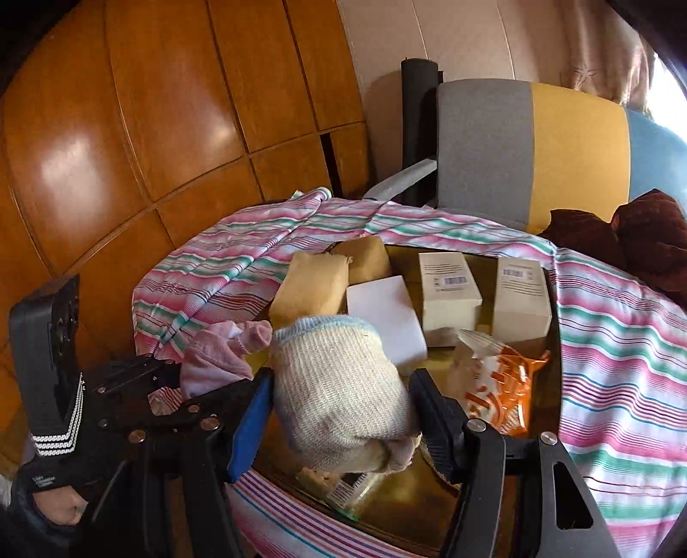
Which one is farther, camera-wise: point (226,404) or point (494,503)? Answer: Point (226,404).
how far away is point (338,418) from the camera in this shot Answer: Approximately 85 millimetres.
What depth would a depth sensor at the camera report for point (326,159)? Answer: Approximately 1114 millimetres.
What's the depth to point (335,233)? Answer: Approximately 488 millimetres.
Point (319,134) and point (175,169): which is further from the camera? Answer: Point (319,134).
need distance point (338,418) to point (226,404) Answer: Approximately 41 millimetres.
